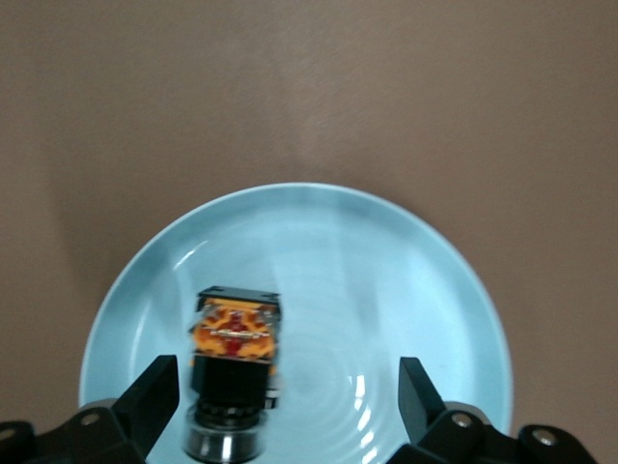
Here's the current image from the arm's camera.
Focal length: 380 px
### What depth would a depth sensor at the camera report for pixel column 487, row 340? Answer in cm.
Roughly 16.8 cm.

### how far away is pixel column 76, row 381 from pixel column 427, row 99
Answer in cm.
Estimated: 21.4 cm.

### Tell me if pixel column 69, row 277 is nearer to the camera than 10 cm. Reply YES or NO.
NO

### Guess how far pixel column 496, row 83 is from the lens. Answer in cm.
18.0 cm, roughly.

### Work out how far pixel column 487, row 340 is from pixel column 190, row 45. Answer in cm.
Approximately 19.2 cm.

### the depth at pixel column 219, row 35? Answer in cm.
Depth: 17.4 cm.

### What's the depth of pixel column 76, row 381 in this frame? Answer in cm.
Its depth is about 17.6 cm.

